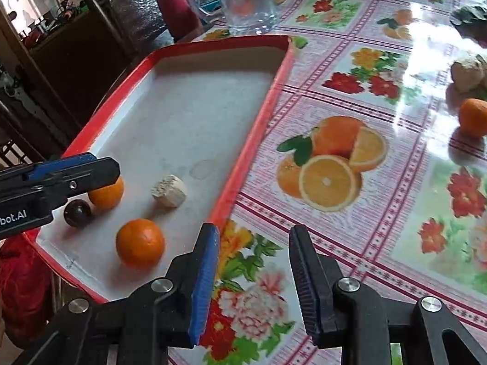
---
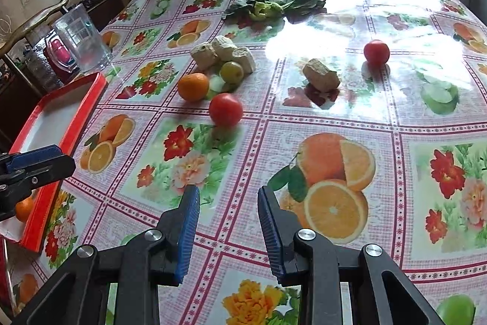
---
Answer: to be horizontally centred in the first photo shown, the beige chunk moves right.
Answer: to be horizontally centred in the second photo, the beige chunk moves left.
